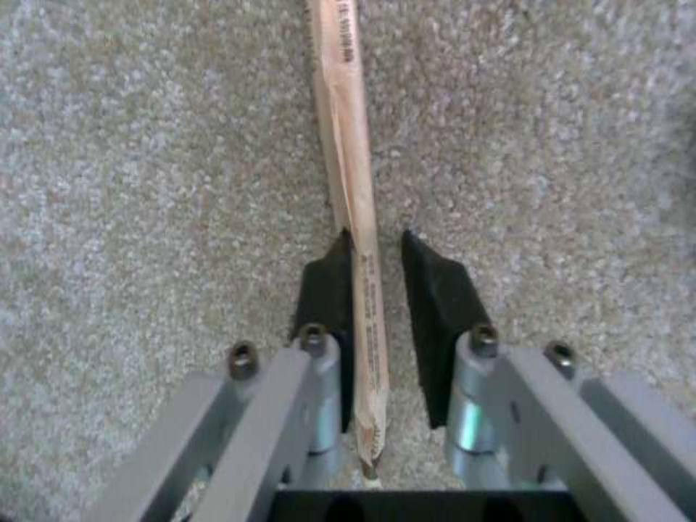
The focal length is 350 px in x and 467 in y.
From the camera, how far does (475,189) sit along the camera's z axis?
119 mm

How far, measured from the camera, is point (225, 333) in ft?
0.51

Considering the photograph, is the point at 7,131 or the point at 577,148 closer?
the point at 577,148

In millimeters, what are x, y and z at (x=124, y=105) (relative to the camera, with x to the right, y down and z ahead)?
(-86, -45, 132)

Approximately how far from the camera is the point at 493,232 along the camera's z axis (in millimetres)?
122

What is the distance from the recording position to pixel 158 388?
6.86 inches

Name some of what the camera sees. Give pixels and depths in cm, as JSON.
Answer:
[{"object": "carpet", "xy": [146, 144], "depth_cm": 13.6}, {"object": "stick", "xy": [348, 144], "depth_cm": 11.9}]

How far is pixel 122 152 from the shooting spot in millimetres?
139

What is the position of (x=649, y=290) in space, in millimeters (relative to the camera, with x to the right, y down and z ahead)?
(101, 7, 119)

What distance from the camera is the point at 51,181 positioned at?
14.9 cm

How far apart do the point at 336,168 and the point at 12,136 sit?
0.14m

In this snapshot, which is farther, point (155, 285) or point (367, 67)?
point (155, 285)

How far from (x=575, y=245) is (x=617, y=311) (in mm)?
24

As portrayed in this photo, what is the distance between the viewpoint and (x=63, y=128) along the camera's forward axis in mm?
141

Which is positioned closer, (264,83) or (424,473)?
(264,83)

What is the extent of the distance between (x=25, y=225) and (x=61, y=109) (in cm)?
5.2

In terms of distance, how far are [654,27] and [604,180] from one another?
0.03m

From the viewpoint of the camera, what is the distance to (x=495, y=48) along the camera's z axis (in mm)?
109
